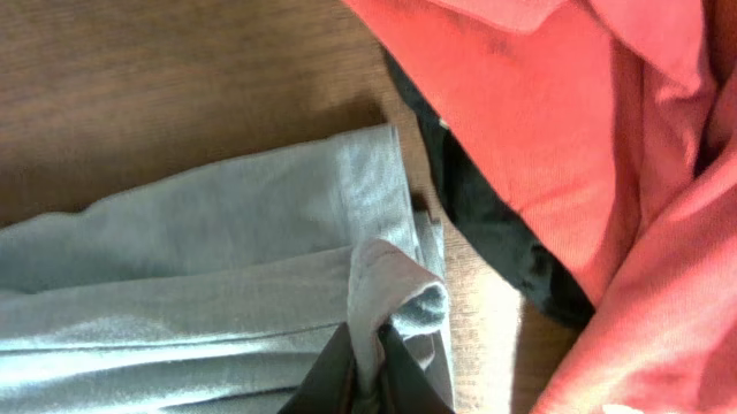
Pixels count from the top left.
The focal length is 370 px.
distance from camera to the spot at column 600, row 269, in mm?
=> about 137 millimetres
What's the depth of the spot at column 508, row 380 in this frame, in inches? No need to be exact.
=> about 7 inches
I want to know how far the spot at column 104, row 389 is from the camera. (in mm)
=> about 151 millimetres
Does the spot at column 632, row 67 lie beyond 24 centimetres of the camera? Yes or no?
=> no
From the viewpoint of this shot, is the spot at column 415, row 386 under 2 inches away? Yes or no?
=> no
